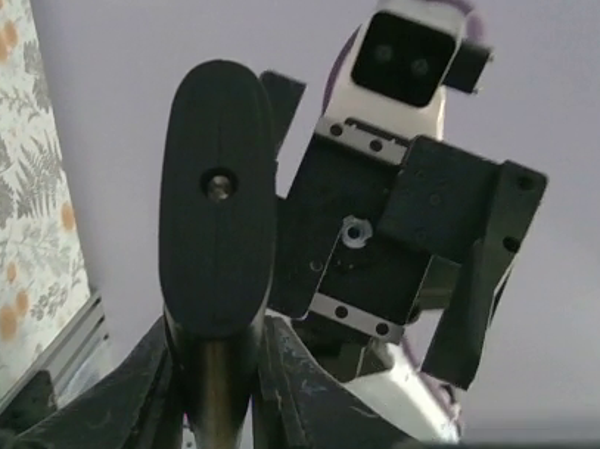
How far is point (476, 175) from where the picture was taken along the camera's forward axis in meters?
0.299

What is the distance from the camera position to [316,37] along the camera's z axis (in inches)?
31.38

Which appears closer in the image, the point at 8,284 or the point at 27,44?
the point at 8,284

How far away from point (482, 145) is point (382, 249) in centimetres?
56.7

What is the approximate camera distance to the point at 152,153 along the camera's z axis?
0.843 m

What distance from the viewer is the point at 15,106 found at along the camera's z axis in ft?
2.283

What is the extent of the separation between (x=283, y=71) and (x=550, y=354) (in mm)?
532

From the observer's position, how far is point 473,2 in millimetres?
780

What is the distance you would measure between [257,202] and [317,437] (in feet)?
0.102

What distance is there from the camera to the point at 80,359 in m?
0.802

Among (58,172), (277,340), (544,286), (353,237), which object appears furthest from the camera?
(544,286)

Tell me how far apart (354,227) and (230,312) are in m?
0.224

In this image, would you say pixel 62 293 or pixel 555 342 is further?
pixel 555 342

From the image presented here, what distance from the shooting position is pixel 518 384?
36.37 inches

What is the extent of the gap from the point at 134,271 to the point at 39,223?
19.2 centimetres

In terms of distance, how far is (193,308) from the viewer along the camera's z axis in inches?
3.24

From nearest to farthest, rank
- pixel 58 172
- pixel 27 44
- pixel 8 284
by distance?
1. pixel 8 284
2. pixel 27 44
3. pixel 58 172

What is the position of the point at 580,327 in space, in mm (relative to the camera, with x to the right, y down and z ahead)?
(377, 141, 894)

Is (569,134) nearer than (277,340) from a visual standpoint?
No

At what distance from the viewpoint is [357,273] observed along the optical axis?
0.994 feet

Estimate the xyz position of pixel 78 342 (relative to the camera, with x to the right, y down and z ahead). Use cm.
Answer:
(-29.3, 15.6, 80.7)

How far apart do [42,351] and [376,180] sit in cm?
54.0

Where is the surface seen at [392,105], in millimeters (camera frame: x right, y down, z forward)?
(44, -58, 318)
